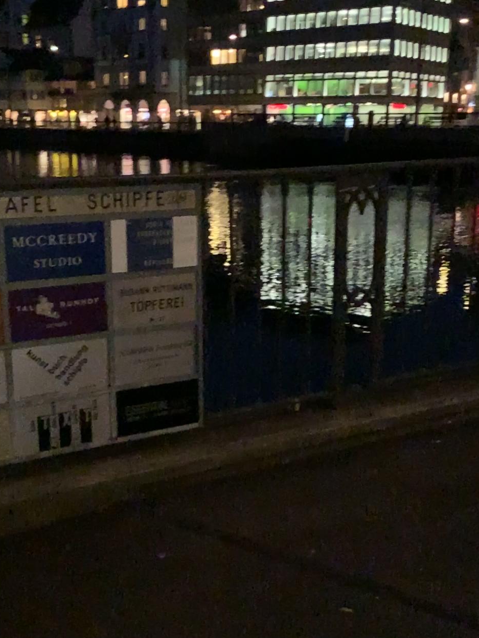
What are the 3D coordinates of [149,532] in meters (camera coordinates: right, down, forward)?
(-0.29, 0.70, 2.66)

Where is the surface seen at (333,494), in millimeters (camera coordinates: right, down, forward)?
(336, 624, 2909)

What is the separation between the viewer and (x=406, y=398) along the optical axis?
358 cm

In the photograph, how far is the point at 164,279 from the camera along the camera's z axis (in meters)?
2.86

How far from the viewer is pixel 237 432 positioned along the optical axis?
10.5ft

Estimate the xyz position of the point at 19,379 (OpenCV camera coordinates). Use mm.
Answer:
(-730, 200, 2687)

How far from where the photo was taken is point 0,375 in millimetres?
2653

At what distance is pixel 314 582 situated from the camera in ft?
7.74

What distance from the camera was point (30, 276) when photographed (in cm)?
263

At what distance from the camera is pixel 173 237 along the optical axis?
2839 mm

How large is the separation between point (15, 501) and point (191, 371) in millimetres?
761

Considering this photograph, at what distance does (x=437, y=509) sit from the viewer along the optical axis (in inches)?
110

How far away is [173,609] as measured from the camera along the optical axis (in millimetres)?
2252
